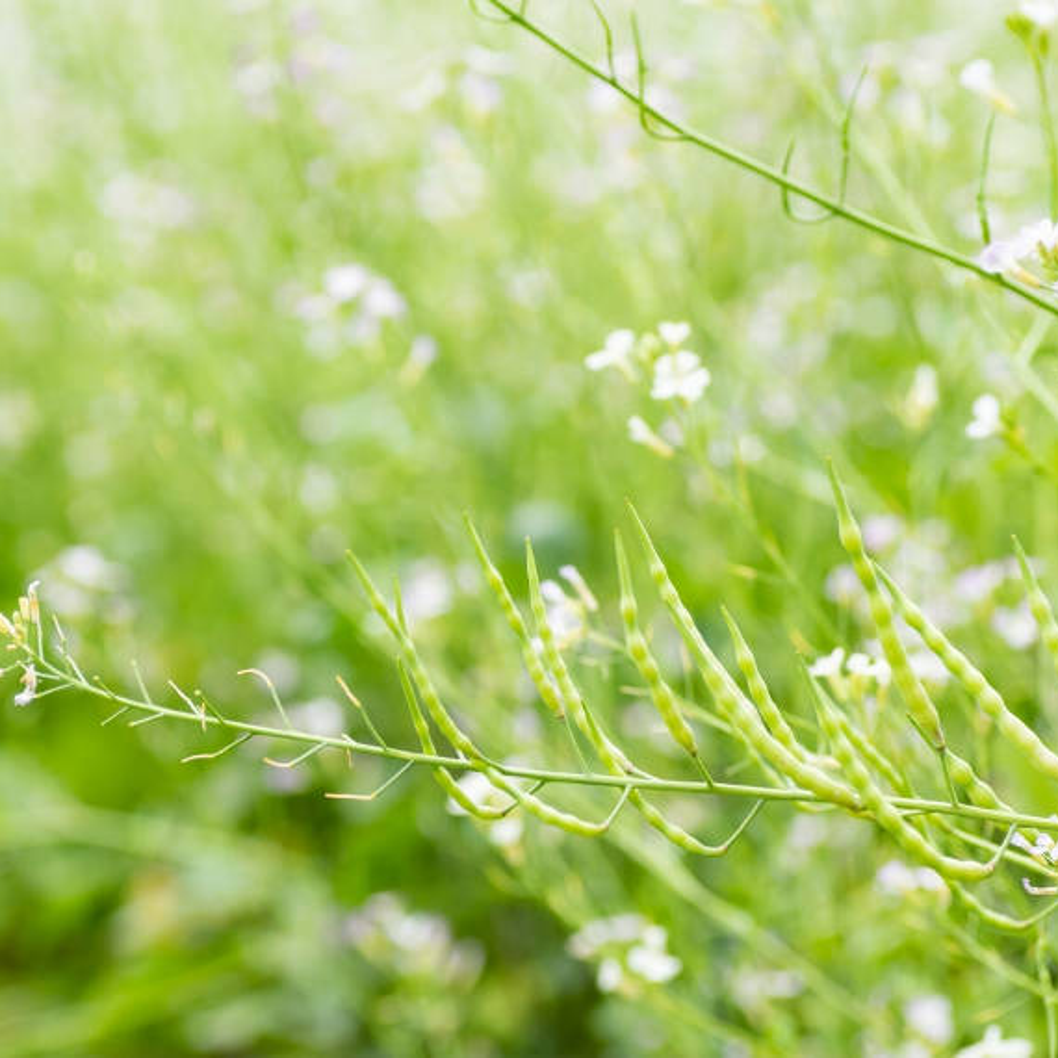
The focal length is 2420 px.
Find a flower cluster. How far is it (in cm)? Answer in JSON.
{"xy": [658, 372], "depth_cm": 59.5}
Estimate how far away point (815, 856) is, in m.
0.741
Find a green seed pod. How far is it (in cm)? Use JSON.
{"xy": [734, 695], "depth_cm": 45.1}
